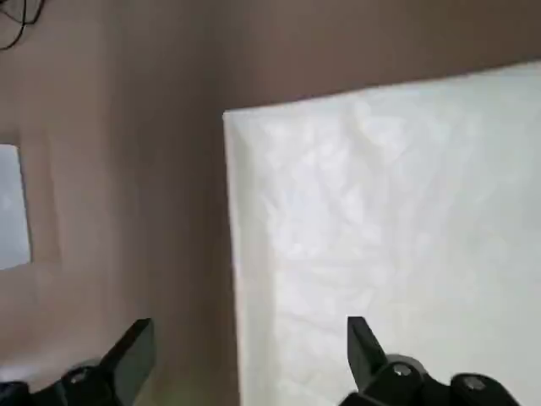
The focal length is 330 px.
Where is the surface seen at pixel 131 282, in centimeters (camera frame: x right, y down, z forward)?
(-25.0, 14.0, 58.1)

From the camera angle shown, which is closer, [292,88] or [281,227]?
[292,88]

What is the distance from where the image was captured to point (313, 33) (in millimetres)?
366

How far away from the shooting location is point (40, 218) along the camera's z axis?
69.0 centimetres

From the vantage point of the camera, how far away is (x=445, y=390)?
0.09 m

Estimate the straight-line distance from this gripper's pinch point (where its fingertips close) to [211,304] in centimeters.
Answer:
35.4

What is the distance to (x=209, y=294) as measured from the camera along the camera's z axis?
485 millimetres

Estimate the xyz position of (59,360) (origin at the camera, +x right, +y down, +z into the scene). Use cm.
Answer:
(-46.8, 34.5, 71.7)

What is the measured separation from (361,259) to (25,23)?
0.73 metres

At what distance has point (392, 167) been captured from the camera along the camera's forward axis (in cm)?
32.6

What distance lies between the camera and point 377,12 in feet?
1.07

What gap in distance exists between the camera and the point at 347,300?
37.4 cm

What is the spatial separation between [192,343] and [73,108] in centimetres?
47.0

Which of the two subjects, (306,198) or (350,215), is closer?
(350,215)

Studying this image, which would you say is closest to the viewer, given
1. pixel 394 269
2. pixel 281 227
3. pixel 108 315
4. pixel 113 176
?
pixel 394 269

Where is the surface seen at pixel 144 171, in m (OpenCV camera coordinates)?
(-0.203, -0.053, 0.525)

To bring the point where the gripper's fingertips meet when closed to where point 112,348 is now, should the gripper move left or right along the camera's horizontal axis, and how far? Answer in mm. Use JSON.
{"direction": "left", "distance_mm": 47}

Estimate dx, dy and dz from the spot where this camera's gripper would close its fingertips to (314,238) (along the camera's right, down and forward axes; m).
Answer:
(0.059, -0.015, 0.230)

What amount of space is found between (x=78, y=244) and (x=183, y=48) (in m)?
0.44

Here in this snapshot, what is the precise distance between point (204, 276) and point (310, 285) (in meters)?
0.17

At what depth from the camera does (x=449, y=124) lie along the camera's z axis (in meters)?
0.30

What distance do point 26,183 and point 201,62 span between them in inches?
20.55

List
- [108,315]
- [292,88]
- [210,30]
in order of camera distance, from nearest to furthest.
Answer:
[292,88]
[210,30]
[108,315]

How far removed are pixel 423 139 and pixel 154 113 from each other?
0.39 m

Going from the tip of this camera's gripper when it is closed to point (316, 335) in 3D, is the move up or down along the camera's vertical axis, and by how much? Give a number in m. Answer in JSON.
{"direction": "down", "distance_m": 0.106}

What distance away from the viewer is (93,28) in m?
0.54

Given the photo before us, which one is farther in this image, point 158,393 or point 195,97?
point 158,393
